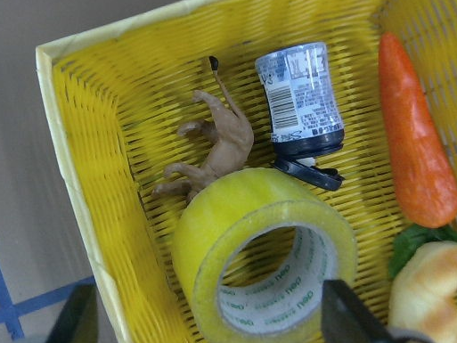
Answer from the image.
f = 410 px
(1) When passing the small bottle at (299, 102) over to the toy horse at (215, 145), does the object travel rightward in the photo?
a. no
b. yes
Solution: a
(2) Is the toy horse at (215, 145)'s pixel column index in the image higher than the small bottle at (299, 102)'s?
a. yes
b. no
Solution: b
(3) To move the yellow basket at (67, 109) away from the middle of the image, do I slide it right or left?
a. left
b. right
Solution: a
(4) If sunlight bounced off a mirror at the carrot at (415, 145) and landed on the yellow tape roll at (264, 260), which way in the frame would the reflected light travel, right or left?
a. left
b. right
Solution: a
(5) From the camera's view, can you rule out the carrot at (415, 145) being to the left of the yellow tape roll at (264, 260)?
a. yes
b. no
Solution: a
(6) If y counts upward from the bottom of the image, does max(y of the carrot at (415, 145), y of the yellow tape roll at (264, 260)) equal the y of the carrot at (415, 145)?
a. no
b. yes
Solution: b
